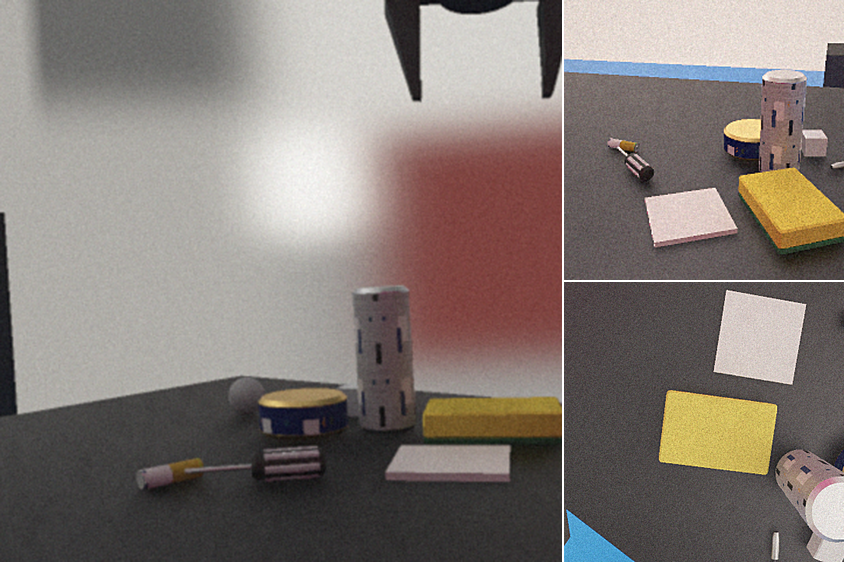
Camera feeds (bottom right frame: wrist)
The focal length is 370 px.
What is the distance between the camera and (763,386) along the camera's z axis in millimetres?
407

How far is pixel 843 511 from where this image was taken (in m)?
0.282

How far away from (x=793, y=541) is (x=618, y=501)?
202 mm

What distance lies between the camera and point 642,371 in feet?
1.333

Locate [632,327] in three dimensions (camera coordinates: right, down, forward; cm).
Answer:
(-7.6, -10.0, 40.2)

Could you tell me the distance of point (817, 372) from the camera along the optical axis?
0.405 metres

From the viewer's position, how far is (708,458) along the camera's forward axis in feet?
1.268

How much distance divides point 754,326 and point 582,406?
203 millimetres

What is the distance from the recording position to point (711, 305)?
39.9cm

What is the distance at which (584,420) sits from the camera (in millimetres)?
411

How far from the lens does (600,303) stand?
0.400m

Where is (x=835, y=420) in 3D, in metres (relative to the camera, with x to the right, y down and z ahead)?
(0.146, -0.002, 0.410)

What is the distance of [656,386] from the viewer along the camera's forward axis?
408 millimetres

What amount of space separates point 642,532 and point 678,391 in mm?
165

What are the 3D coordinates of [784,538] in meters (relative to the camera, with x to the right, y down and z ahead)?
(0.092, 0.133, 0.423)

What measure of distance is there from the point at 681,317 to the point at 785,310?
11.1cm
